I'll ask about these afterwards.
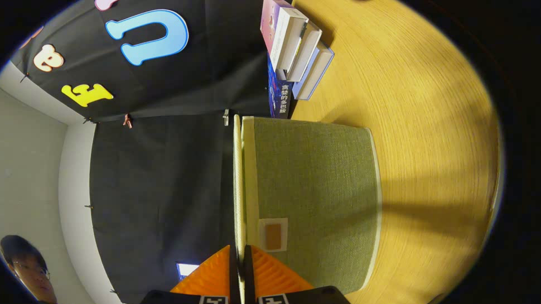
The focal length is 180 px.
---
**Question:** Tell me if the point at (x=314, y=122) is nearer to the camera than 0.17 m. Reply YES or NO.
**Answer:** NO

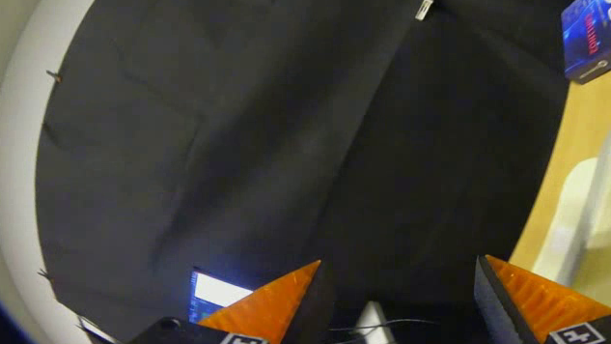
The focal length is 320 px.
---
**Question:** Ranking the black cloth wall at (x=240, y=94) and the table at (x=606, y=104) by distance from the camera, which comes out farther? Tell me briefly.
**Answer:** That would be the black cloth wall.

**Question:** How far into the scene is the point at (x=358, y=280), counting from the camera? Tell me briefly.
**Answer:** Depth: 0.869 m.

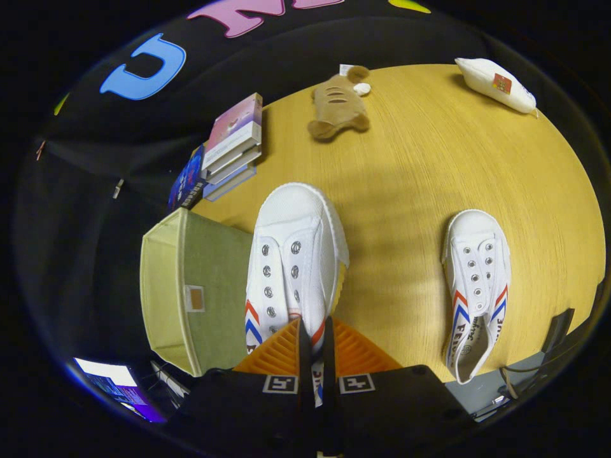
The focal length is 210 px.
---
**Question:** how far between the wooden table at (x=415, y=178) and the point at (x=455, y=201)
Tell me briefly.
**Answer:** It comes to 0.076 m.

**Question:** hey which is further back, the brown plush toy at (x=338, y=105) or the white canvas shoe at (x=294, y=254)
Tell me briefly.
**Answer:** It's the brown plush toy.

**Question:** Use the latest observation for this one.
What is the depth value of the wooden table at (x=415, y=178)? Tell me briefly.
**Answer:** It's 0.282 m away.

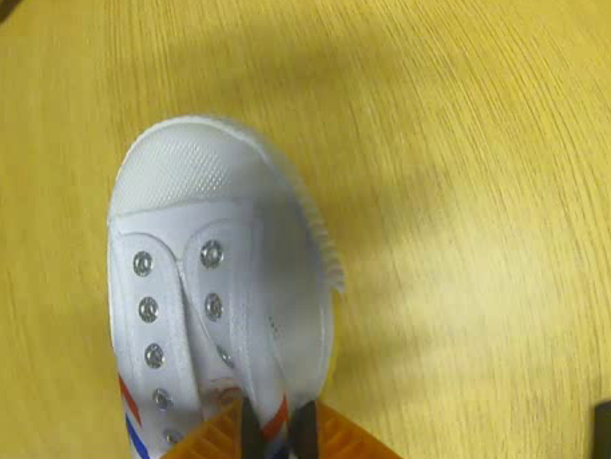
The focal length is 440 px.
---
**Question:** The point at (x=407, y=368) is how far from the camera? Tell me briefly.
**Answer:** Roughly 0.211 m.

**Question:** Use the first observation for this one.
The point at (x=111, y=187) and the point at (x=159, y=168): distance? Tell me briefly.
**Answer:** Close to 0.446 m.

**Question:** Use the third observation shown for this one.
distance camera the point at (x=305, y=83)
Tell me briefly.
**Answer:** 0.521 m, roughly.

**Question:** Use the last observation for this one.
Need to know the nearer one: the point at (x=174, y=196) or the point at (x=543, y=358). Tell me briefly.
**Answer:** The point at (x=174, y=196) is the nearer one.

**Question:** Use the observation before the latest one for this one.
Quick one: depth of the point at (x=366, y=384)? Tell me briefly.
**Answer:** Approximately 0.053 m.

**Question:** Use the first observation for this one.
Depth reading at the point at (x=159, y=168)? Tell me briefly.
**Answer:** Maybe 0.992 m.

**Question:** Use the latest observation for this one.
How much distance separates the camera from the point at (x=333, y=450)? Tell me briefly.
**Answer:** I'd say 0.106 m.

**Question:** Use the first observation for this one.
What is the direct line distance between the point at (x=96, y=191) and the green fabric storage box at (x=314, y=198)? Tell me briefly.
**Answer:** About 1.497 m apart.

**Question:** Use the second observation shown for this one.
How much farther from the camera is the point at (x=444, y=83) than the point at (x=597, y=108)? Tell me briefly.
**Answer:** My estimate is 0.471 m.

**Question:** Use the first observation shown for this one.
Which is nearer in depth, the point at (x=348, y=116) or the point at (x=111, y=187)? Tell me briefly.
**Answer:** The point at (x=348, y=116), by the look of it.

